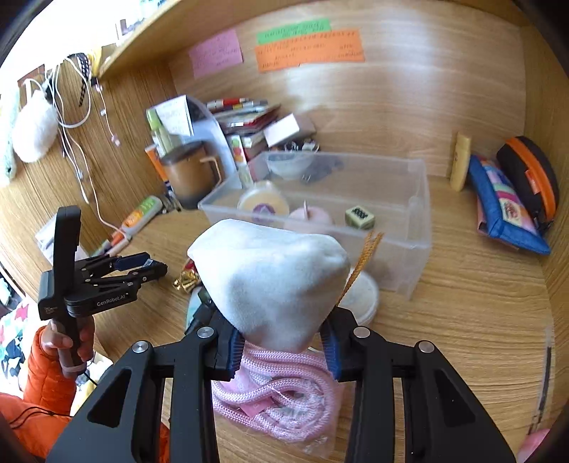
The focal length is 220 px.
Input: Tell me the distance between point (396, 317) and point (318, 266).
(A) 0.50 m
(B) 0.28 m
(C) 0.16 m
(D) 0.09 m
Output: C
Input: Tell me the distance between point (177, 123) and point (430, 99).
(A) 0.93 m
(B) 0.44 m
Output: B
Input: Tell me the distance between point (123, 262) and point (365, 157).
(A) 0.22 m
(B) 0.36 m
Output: B
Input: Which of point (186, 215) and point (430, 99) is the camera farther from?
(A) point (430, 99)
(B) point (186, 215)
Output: B
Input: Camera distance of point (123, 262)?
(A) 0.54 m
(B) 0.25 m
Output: B
